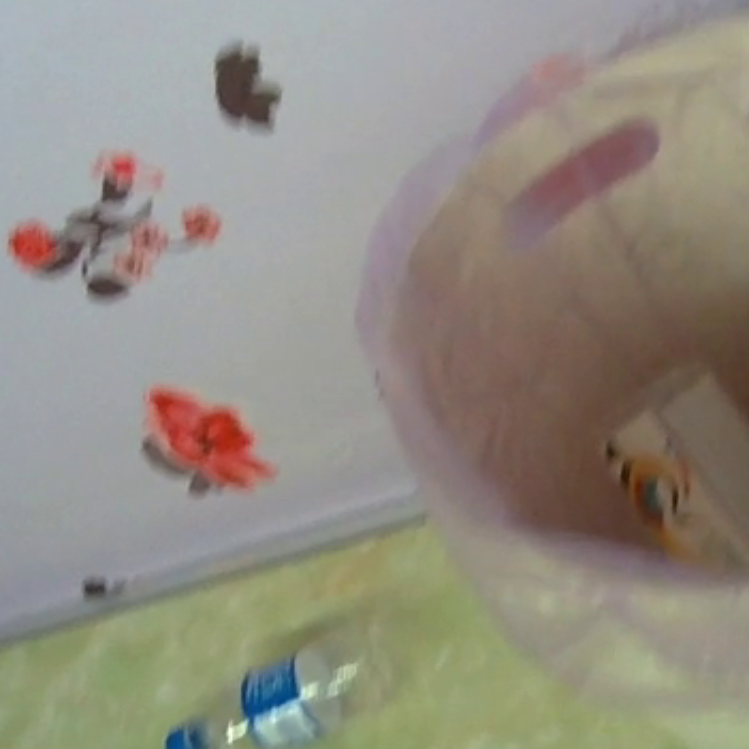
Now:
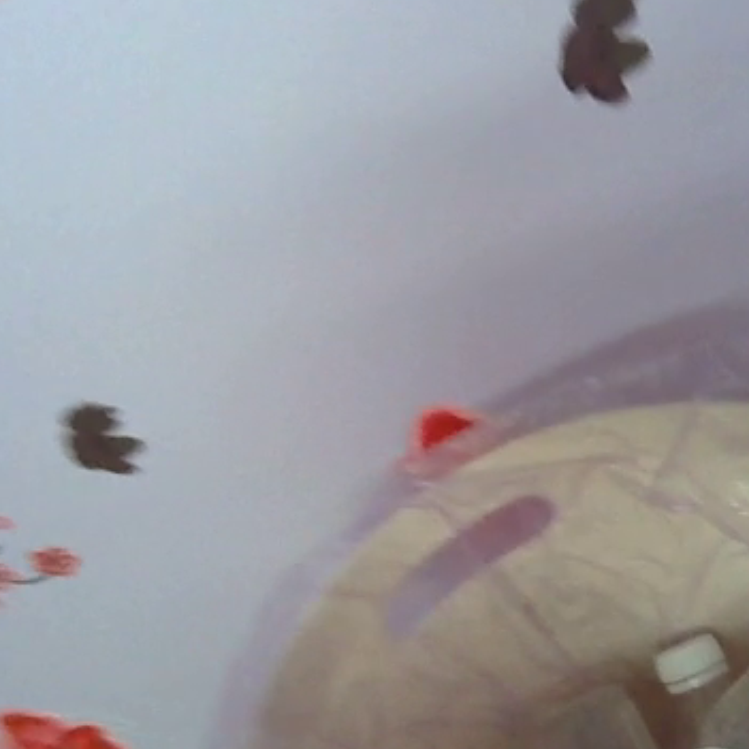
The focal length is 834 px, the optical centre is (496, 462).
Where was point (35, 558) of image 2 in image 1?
[183, 218]
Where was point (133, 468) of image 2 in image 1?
[270, 119]
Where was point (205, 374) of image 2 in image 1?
[344, 15]
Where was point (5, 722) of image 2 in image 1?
[154, 401]
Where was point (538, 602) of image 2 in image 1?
[639, 243]
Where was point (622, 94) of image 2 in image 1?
out of view
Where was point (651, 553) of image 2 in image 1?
[747, 188]
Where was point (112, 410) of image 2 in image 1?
[257, 51]
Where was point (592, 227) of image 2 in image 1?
out of view
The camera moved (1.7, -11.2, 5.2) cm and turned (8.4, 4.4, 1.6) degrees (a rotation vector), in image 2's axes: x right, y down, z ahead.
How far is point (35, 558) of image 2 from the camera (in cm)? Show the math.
In image 1: (183, 218)
Lens distortion: small
With the camera's turn undone = (183, 218) rotated by (-8.4, -4.4, -1.6) degrees = (114, 350)
Disparity in y = 350 − 558 = -208 px
Pixels from centre = 350 − 462 = -112 px
Depth = (focal length × move down − pixels from centre × move ahead) ÷ disparity = (834 × (-11.2) − (-112) × 5.2) ÷ (-208) = (-9340.8 − (-582.4)) ÷ (-208) = -8758.4 ÷ (-208) = 42.1 cm
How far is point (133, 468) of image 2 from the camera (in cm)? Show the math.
In image 1: (270, 119)
Lens distortion: small
With the camera's turn undone = (270, 119) rotated by (-8.4, -4.4, -1.6) degrees = (204, 256)
Disparity in y = 256 − 468 = -212 px
Pixels from centre = 256 − 462 = -206 px
Depth = (focal length × move down − pixels from centre × move ahead) ÷ disparity = (834 × (-11.2) − (-206) × 5.2) ÷ (-212) = (-9340.8 − (-1071.2)) ÷ (-212) = -8269.6 ÷ (-212) = 39.0 cm
